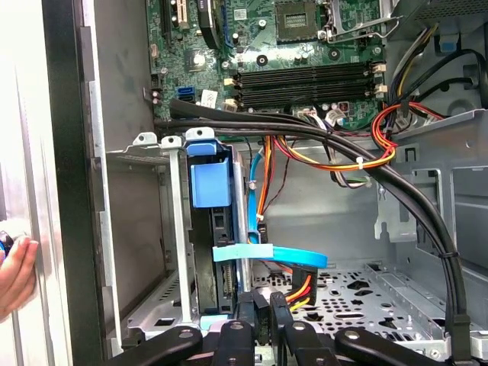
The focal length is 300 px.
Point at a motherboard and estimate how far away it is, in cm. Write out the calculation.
Pixel: (249, 56)
Edges: (151, 64), (383, 64)
Size in the image = 383 - 151 = 232 px
Real size ≈ 23.9 cm
Depth = focal length × real size / size in the image = 300 × 23.9 / 232 = 30.9 cm
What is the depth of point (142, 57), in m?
0.309
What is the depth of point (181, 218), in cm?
18.7
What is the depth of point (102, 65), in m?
0.228
